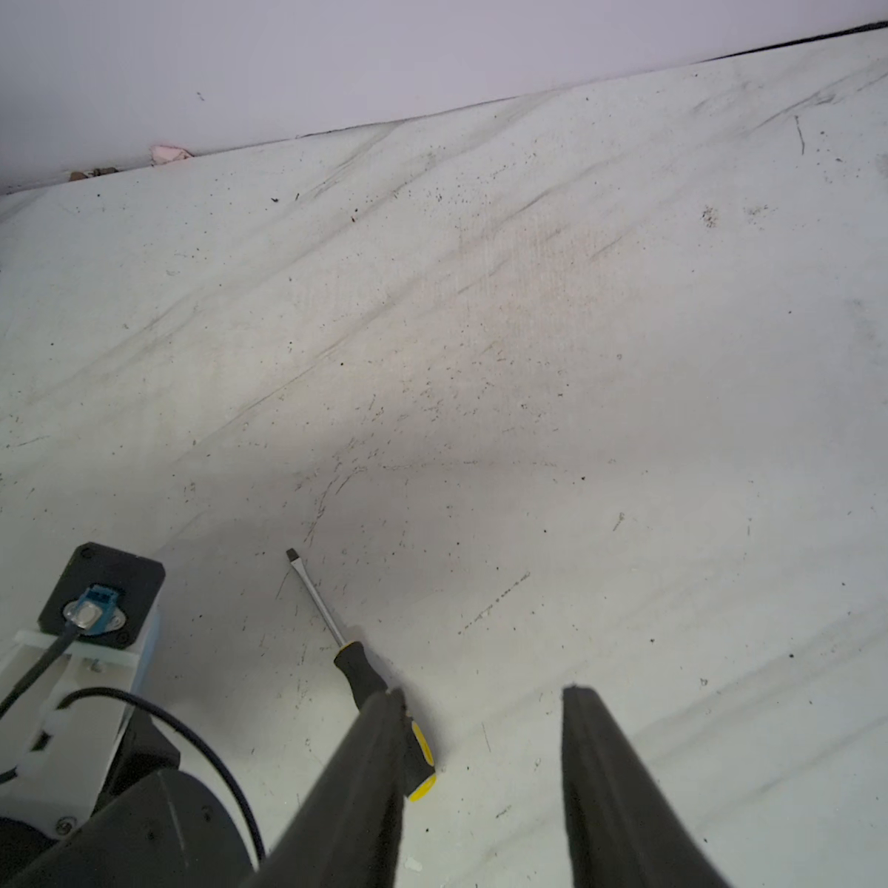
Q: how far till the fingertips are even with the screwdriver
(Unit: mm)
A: 140 mm
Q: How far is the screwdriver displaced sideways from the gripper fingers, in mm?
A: 75 mm to the left
